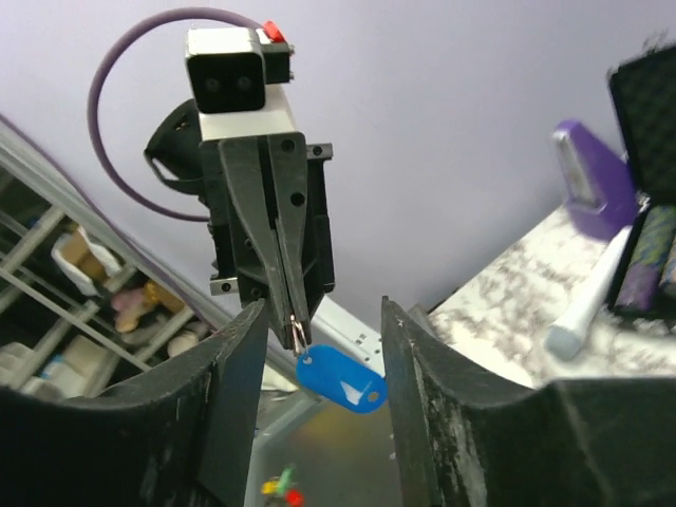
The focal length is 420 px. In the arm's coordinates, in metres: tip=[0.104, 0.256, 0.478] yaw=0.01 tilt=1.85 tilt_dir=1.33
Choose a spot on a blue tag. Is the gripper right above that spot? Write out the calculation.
Blue tag: pixel (327, 372)
Where the gripper would land: below the image
Error right in the image ≈ -0.031 m
Error up in the image ≈ 0.019 m
Image right, in the arm's axes = (cos(yaw), sin(yaw)) = (cos(0.01), sin(0.01)) = (1.000, 0.010)
Image up, in the arm's axes = (-sin(yaw), cos(yaw)) = (-0.010, 1.000)
Move = error right × image right + error up × image up = -0.031 × (1.000, 0.010) + 0.019 × (-0.010, 1.000) = (-0.031, 0.019) m
Goal = tip + move = (0.104, 0.256) + (-0.031, 0.019) = (0.073, 0.275) m
Distance to move = √((-0.031)² + 0.019²) = 0.036 m
Lined up (within 0.02 m)? 0.036 ≥ 0.02, so no
